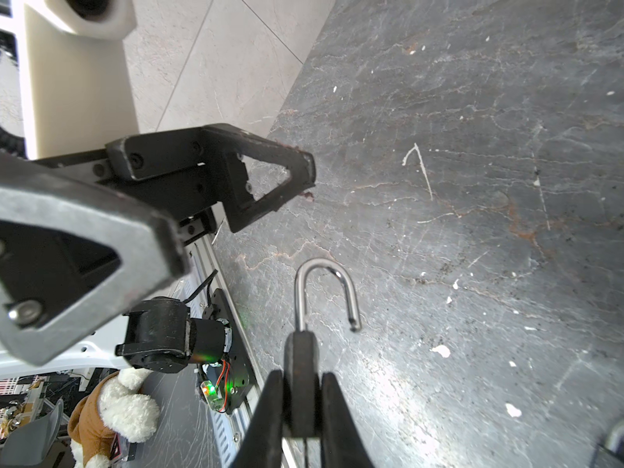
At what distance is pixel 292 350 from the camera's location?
85mm

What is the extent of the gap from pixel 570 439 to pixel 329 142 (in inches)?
14.25

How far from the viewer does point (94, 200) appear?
0.197ft

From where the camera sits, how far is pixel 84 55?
0.363 feet

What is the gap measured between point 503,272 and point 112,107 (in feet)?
0.889

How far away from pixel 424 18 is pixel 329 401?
41.7cm

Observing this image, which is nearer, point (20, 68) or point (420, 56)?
point (20, 68)

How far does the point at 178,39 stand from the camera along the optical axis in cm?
47.7

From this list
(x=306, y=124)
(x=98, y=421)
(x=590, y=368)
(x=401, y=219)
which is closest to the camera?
(x=590, y=368)

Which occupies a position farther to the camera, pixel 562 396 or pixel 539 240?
pixel 539 240

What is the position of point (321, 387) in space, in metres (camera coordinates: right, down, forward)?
(0.003, 0.049, 0.089)

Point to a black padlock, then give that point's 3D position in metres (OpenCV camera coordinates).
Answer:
[300, 365], at (-0.004, 0.039, 0.082)

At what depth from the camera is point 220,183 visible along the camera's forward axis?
0.147 metres

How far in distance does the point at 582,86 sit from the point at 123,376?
2.705ft

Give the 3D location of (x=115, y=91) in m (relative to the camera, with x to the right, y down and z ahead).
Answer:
(-0.098, -0.066, 0.127)

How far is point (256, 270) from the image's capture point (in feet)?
1.433

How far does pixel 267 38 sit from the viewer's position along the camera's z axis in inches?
21.71

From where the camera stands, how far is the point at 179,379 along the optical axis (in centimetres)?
50.9
